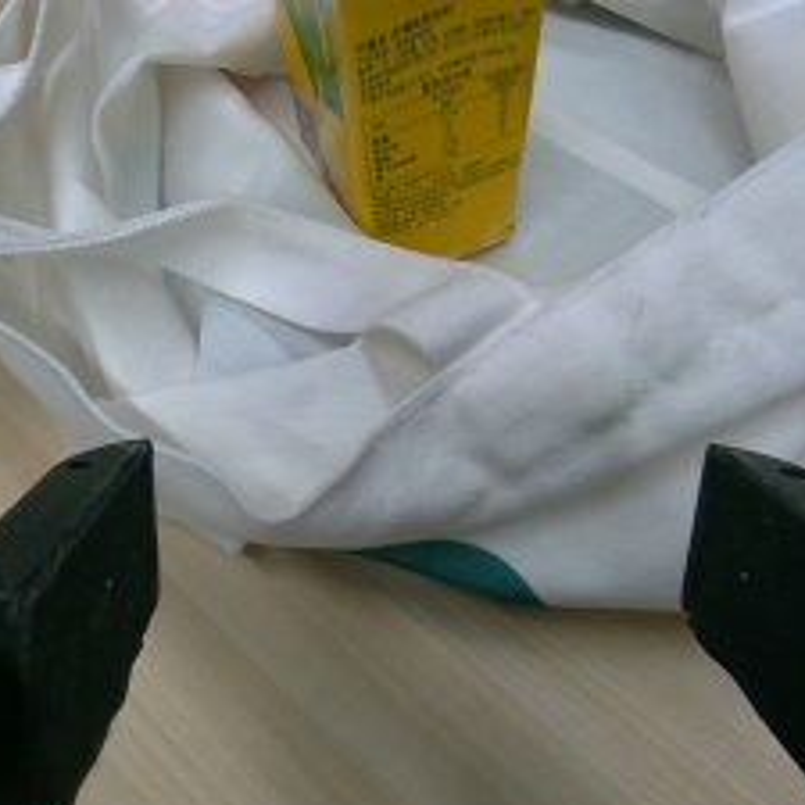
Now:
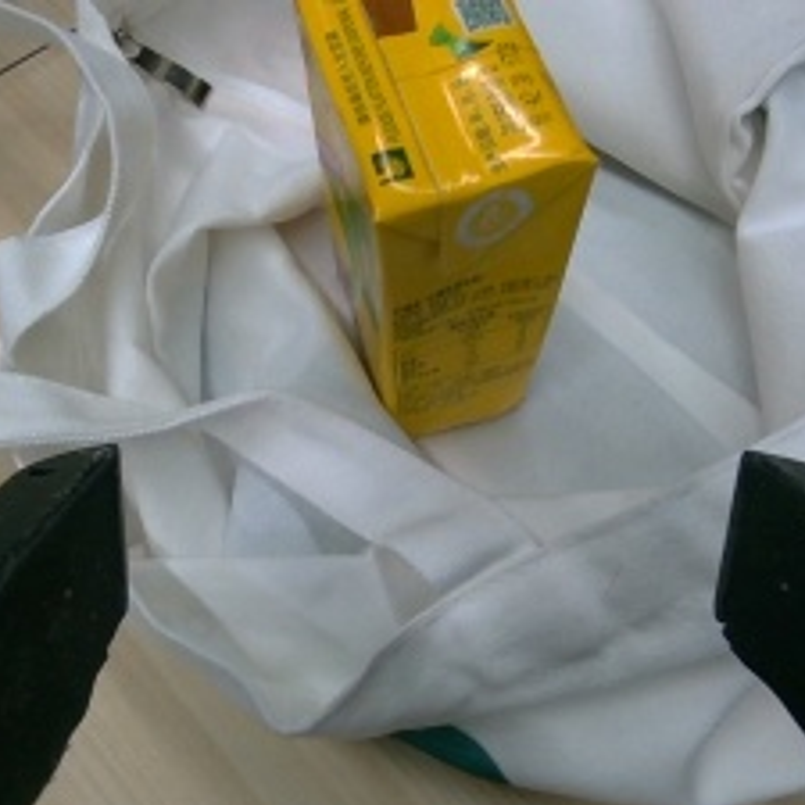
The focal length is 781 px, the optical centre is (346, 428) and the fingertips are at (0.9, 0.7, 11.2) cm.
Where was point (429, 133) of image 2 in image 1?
out of view
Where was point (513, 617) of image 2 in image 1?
[525, 381]
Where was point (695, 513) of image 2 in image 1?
[721, 232]
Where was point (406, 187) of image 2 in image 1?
out of view
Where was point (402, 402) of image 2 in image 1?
[379, 214]
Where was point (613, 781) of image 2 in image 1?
[662, 578]
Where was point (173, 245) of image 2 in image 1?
[118, 79]
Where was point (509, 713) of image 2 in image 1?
[529, 516]
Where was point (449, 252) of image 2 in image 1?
out of view
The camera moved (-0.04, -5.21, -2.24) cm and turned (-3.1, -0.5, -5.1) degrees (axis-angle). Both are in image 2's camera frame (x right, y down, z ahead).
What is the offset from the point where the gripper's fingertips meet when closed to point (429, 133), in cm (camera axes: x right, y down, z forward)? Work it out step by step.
Same point in image 1: out of view, so can't triangulate
Estimated depth ≈ 13.5 cm
Right of the camera = (x − centre x) × depth / focal length = (429 − 346) × 13.5 / 781 = 1.4 cm
Down from the camera = (y − centre y) × depth / focal length = (133 − 428) × 13.5 / 781 = -5.1 cm
Offset = (right, down, depth) − fingertips = (1.4, -5.1, 13.5) − (0.9, 0.7, 11.2) = (0.5, -5.8, 2.3) cm
Between the fingers? no
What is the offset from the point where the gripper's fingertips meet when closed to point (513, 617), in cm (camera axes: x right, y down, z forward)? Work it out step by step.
Same point in image 1: (525, 381)
Lens distortion: small
Without the rotation = (525, 381) rotated by (3.1, 0.5, 5.1) degrees = (538, 355)
Disparity in y = 355 − 617 = -262 px
Pixels from centre = 355 − 428 = -73 px
Depth = (focal length × move down − pixels from centre × move ahead) / disparity = (781 × (-5.21) − (-73) × (-2.24)) / (-262) = (-4069.01 − 163.52) / (-262) = -4232.53 / (-262) = 16.2 cm
Right of the camera = (x − centre x) × depth / focal length = (513 − 346) × 16.2 / 781 = 3.5 cm
Down from the camera = (y − centre y) × depth / focal length = (617 − 428) × 16.2 / 781 = 3.9 cm
Offset = (right, down, depth) − fingertips = (3.5, 3.9, 16.2) − (0.9, 0.7, 11.2) = (2.6, 3.2, 5.0) cm
Between the fingers? no
